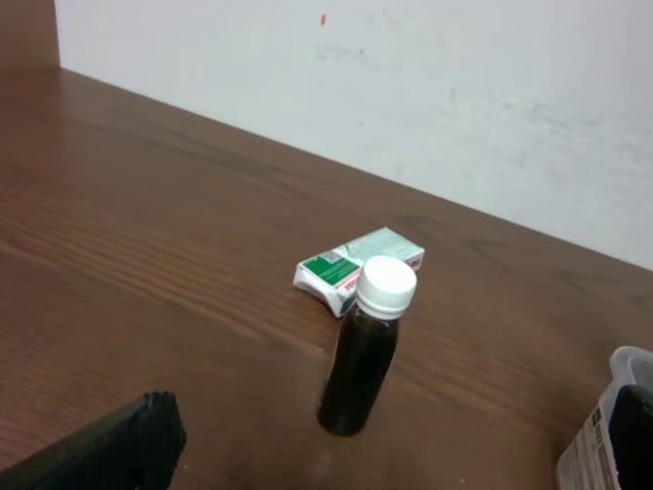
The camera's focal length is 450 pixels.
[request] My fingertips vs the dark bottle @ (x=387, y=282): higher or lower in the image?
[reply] lower
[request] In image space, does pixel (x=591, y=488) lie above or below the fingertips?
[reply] below
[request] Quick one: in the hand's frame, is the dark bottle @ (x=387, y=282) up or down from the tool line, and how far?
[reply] down by 4.4 cm
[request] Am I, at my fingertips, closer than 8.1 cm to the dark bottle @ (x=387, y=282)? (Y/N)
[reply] N
